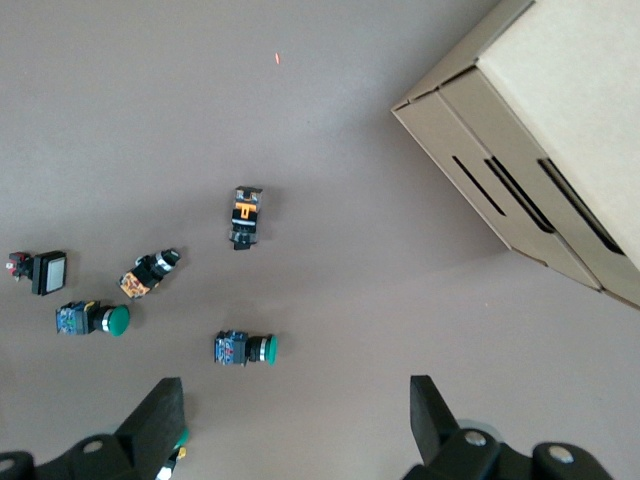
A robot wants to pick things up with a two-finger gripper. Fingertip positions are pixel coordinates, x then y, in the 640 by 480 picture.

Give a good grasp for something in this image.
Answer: [[226, 214], [267, 221]]

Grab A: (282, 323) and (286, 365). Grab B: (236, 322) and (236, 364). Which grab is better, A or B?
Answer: B

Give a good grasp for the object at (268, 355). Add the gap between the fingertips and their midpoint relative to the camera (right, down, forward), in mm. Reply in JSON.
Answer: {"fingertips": [[249, 321], [255, 366]], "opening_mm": 66, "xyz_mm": [-94, 138, 518]}

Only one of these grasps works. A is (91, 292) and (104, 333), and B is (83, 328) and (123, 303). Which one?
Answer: A

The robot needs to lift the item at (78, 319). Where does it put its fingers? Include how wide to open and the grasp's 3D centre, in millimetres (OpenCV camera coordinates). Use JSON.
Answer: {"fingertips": [[96, 294], [97, 334]], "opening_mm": 56, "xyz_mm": [-295, 96, 502]}

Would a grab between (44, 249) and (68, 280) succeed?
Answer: No

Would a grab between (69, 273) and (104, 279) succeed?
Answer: No

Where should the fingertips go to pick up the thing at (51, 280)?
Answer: [[52, 238], [58, 300]]

